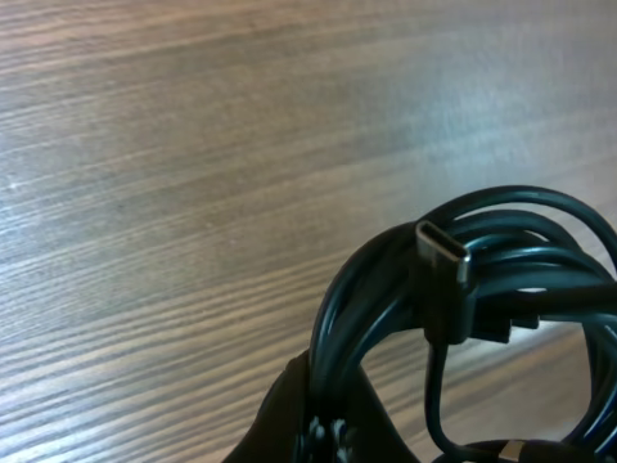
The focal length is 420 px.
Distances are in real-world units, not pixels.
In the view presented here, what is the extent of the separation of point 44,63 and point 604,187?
0.358 m

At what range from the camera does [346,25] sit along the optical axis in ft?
0.749

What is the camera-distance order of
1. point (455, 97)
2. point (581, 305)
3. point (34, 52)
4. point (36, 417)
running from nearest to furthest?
point (581, 305)
point (34, 52)
point (36, 417)
point (455, 97)

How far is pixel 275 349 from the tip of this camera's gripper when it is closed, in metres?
0.152

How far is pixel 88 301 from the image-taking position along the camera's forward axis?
21.1 centimetres

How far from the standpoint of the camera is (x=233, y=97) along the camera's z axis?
21.7cm

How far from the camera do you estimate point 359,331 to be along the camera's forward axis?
0.086m

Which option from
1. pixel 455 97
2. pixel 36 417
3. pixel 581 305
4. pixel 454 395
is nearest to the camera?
pixel 581 305

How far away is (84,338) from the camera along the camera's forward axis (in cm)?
21.3

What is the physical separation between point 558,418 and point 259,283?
0.871 ft

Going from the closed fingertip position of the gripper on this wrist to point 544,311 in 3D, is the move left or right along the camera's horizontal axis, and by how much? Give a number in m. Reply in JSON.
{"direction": "right", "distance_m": 0.052}

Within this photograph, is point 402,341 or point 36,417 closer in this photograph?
point 36,417

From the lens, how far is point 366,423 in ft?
0.208

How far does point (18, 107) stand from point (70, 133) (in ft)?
0.074

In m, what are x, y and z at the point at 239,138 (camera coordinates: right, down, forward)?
(-0.036, -0.049, 0.221)

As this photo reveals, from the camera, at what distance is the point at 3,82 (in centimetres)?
18.9

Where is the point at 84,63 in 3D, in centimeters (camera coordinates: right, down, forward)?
(-10.4, -7.8, 19.7)

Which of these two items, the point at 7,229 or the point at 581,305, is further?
the point at 7,229

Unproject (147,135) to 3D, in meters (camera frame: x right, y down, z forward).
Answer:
(-0.079, -0.047, 0.208)

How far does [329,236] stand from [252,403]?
0.107 metres

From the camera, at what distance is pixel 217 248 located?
22.5cm

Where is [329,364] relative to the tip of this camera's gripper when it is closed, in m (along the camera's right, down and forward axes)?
(0.001, -0.008, -0.012)

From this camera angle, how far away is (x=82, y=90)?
7.81 inches

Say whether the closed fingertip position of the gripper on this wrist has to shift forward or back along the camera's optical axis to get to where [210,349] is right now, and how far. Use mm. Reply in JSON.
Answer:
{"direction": "forward", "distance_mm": 136}

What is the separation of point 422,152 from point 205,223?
134mm

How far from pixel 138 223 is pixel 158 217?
10 millimetres

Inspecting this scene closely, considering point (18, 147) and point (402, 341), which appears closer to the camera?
point (18, 147)
